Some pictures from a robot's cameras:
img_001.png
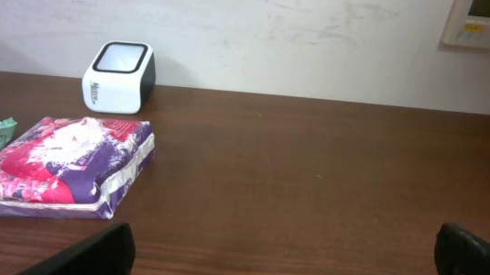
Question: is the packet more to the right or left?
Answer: left

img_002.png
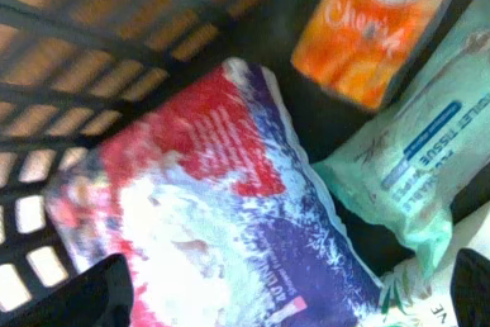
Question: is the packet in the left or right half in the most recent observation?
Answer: right

